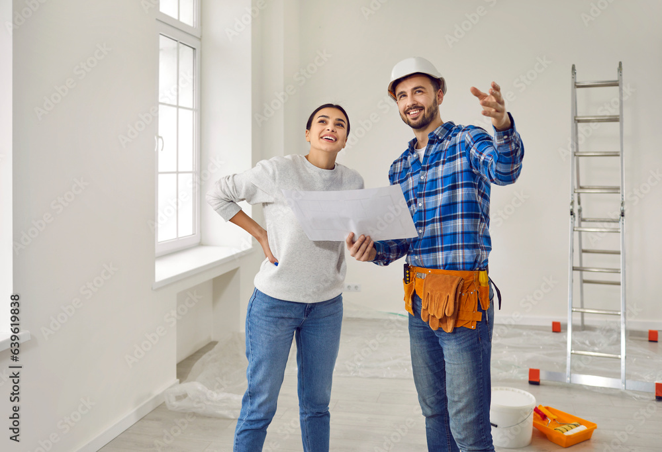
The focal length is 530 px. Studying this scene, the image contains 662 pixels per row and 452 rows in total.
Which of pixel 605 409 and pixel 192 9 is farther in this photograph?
pixel 192 9

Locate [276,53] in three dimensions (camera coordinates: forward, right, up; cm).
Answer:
(417, -43, 136)

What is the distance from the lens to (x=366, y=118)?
4.61m

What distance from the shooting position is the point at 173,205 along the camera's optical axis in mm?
3562

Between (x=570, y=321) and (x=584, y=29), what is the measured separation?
2.42 m

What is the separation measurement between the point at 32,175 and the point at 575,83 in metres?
3.39

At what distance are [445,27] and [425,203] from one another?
10.8ft

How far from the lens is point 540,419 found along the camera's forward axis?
2.50 meters

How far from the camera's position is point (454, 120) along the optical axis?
14.6ft

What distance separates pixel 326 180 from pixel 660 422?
2113 millimetres

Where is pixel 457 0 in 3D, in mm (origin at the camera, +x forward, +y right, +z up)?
(4379, 1055, 1878)

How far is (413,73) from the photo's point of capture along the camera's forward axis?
162 centimetres

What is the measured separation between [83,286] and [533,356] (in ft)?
9.27

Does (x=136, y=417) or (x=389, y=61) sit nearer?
(x=136, y=417)

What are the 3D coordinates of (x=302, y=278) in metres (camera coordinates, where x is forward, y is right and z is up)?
(1.70, -0.09, -0.17)

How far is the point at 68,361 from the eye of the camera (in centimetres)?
209

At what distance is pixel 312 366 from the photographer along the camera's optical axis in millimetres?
1788

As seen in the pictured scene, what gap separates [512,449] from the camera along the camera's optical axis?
2324mm

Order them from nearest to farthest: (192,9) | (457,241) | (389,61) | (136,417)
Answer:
(457,241) → (136,417) → (192,9) → (389,61)

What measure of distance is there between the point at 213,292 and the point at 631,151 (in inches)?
136

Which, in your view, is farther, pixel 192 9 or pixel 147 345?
pixel 192 9

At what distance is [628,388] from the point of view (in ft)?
9.57

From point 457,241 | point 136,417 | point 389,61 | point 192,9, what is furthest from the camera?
point 389,61
